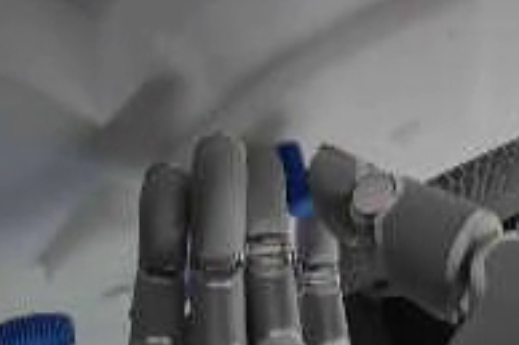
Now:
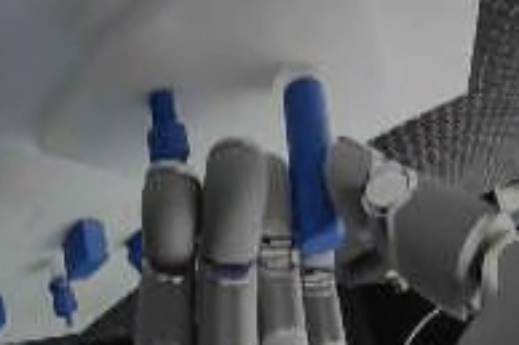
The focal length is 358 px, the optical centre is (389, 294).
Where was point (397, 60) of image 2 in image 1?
[478, 110]
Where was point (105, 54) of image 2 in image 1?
[242, 102]
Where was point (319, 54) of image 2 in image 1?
[421, 108]
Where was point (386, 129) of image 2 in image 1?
[451, 165]
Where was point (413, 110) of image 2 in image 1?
[477, 149]
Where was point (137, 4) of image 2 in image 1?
[285, 60]
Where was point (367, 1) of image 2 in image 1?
[470, 65]
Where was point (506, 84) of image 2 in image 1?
out of view
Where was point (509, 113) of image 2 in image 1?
out of view
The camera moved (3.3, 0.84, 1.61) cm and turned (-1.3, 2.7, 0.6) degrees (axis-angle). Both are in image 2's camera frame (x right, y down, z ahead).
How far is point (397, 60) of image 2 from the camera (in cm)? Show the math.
In image 1: (478, 110)
Lens distortion: too large to triangulate
Depth by eye ≈ 15.5 cm
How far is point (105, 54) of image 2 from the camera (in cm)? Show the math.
In image 1: (242, 102)
Lens distortion: too large to triangulate
Depth by eye ≈ 7.4 cm
